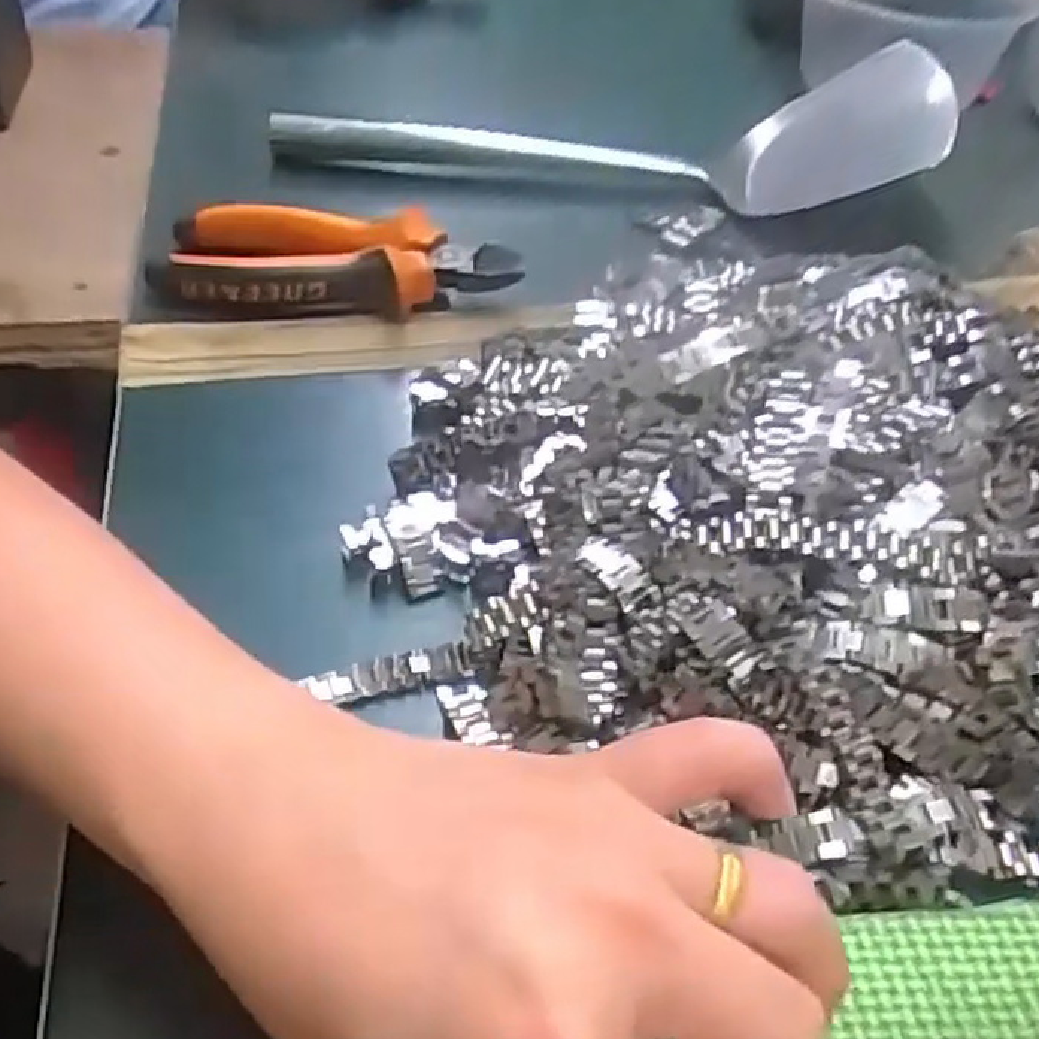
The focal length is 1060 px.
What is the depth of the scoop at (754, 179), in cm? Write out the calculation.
Edge pixels: (274, 158), (952, 76)
Actual size across the line of sight ≈ 31.2 cm
Size in the image = √((952 − 274)² + (158 − 76)²) = 683 px
Depth = focal length × actual size / size in the image = 1060 × 31.2 / 683 = 48.4 cm
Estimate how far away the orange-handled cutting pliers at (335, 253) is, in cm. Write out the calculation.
Edge pixels: (152, 263), (520, 280)
Actual size across the line of sight ≈ 15.1 cm
Size in the image = √((520 − 152)² + (280 − 263)²) = 368 px
Depth = focal length × actual size / size in the image = 1060 × 15.1 / 368 = 43.5 cm
